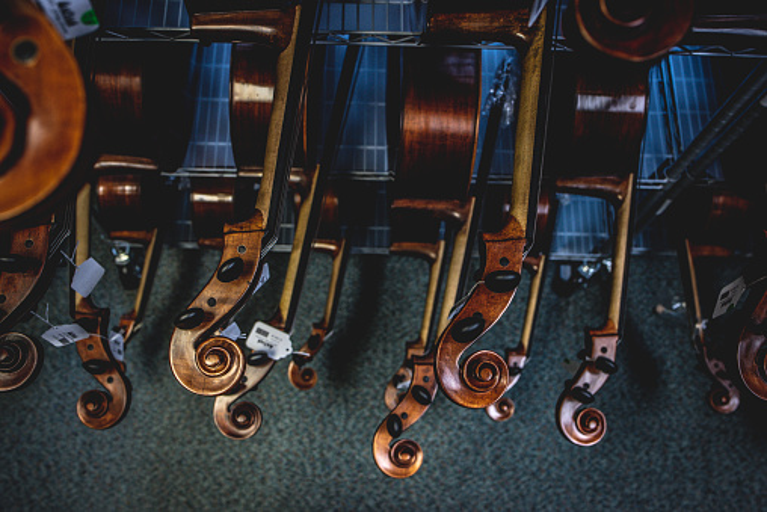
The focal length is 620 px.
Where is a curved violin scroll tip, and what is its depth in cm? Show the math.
Position in the image: (209, 366)
Edges: (172, 370), (243, 361)
Span in the image = sqrt((243 - 172)**2 + (370 - 361)**2) = 72 px
Physical span ~ 7.1 cm
Depth = focal length * physical span / span in the image = 620 * 7.1 / 72 = 61.1 cm
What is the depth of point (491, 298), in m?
0.638
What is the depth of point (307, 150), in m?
0.795
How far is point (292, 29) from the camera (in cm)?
67.2
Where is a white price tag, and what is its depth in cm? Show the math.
Position in the image: (65, 334)
Edges: (43, 337), (88, 333)
Span in the image = sqrt((88 - 43)**2 + (337 - 333)**2) = 45 px
Physical span ~ 5.0 cm
Depth = focal length * physical span / span in the image = 620 * 5.0 / 45 = 68.9 cm
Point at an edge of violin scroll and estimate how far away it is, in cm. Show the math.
Position in the image: (474, 323)
Edges: (459, 404), (512, 216)
Span in the image = sqrt((512 - 459)**2 + (404 - 216)**2) = 195 px
Physical span ~ 19.6 cm
Depth = focal length * physical span / span in the image = 620 * 19.6 / 195 = 62.3 cm
